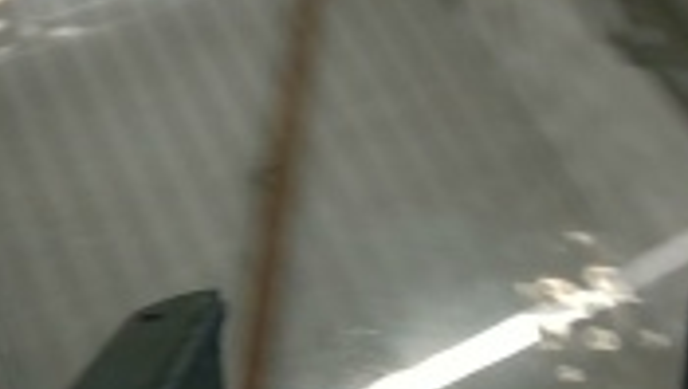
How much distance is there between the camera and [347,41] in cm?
25.5

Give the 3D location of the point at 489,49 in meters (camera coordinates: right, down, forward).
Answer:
(0.042, -0.041, 0.250)

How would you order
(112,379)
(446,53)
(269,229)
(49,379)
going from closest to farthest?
1. (112,379)
2. (49,379)
3. (269,229)
4. (446,53)

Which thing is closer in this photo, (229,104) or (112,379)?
(112,379)

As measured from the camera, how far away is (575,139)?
0.779 feet

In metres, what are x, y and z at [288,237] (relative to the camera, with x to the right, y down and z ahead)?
(-0.014, 0.012, 0.224)

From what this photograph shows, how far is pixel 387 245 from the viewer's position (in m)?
0.224

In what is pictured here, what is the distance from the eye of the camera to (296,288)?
21.7cm

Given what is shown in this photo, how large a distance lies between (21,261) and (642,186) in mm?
165

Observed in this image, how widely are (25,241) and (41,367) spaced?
3.4 cm

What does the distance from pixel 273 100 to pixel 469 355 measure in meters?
0.090

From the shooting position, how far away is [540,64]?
0.229 metres

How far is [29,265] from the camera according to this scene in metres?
0.217

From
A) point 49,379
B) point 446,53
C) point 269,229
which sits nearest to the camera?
point 49,379

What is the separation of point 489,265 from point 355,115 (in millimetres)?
57

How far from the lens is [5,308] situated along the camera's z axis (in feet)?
0.693

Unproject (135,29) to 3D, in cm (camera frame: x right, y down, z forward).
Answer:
(-5.9, -4.7, 25.4)

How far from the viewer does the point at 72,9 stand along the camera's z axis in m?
0.256

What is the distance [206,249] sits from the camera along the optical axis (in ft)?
0.725

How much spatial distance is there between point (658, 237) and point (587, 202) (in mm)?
21

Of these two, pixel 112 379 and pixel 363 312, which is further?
pixel 363 312

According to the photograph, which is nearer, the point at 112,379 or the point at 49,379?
the point at 112,379

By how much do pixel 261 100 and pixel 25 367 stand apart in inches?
3.73
